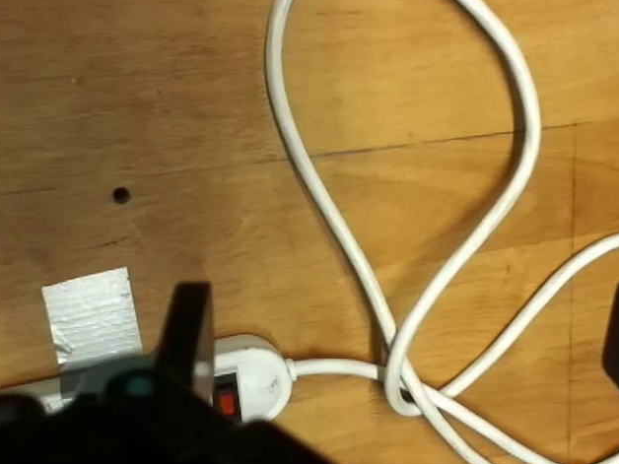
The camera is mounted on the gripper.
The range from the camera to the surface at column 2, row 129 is 37.2cm.
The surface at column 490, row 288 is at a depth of 47.1cm.
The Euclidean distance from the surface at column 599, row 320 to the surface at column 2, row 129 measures 39.7cm.
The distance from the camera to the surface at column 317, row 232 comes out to 43.1cm.
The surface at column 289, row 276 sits 43.1cm from the camera.
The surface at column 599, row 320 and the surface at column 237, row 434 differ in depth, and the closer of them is the surface at column 237, row 434.
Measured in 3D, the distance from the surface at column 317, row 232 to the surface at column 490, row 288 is 12.5cm.
